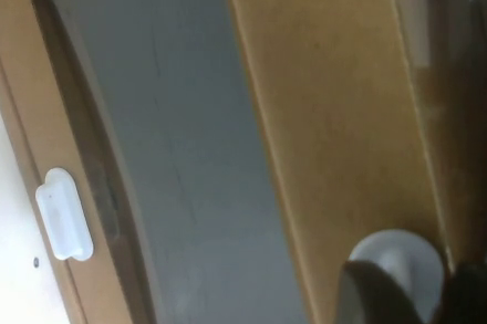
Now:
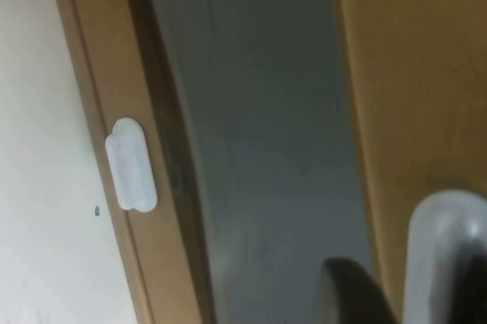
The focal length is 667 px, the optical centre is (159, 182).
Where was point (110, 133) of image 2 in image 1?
[42, 183]
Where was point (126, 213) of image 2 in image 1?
[66, 263]
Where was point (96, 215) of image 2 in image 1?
[35, 266]
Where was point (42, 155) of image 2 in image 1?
out of view
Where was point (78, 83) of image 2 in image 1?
[8, 136]
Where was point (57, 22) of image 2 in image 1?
out of view
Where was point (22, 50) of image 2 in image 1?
out of view
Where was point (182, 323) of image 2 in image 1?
out of view
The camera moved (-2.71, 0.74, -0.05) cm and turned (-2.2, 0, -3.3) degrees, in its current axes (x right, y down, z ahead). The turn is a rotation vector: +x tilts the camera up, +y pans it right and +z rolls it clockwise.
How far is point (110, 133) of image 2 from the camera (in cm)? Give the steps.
In image 1: (42, 183)
Lens distortion: small
Corrected for the turn = (42, 183) rotated by (2.2, 0, 3.3) degrees = (43, 151)
Shift in x = 43 - 110 = -67 px
Pixels from centre = 43 - 159 = -116 px
Depth = (focal length · move right - pixels from centre · move ahead) / shift = (667 · (-2.71) - (-116) · (-0.05)) / (-67) = (-1807.57 - 5.8) / (-67) = -1813.37 / (-67) = 27.1 cm
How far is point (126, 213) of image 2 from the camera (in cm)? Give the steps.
In image 1: (66, 263)
Lens distortion: small
Corrected for the turn = (66, 263) rotated by (2.2, 0, 3.3) degrees = (63, 232)
Shift in x = 63 - 126 = -63 px
Pixels from centre = 63 - 159 = -96 px
Depth = (focal length · move right - pixels from centre · move ahead) / shift = (667 · (-2.71) - (-96) · (-0.05)) / (-63) = (-1807.57 - 4.8) / (-63) = -1812.37 / (-63) = 28.8 cm
